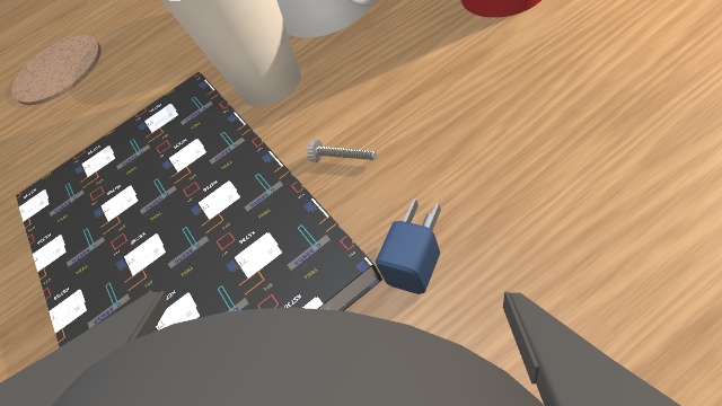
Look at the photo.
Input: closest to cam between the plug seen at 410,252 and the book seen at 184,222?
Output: It looks like the plug is nearer.
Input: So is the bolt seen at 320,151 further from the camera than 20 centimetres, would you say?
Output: yes
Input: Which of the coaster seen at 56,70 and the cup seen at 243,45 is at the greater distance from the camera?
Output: The more distant is the coaster.
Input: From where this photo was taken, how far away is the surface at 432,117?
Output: Depth: 33.3 centimetres.
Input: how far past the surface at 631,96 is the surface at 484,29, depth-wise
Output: Close to 6.8 centimetres.
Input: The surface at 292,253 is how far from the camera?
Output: 28.0 centimetres from the camera.
